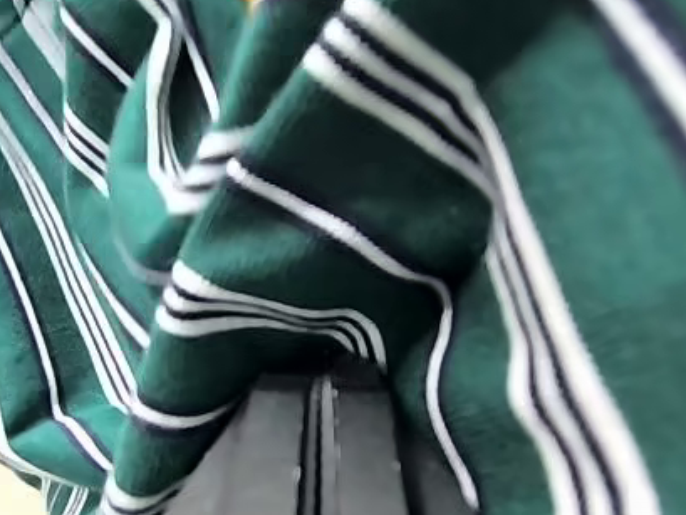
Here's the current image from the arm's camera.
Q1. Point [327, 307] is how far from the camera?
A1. roughly 3.0 inches

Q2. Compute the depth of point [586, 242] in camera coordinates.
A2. roughly 2.5 inches

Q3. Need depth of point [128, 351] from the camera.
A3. roughly 4.5 inches

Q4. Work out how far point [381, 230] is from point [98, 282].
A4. roughly 3.2 inches

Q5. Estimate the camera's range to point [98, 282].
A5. roughly 4.7 inches

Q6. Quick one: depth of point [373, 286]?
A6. roughly 3.0 inches

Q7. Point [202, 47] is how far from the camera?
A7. roughly 3.9 inches

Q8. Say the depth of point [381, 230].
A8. roughly 2.8 inches

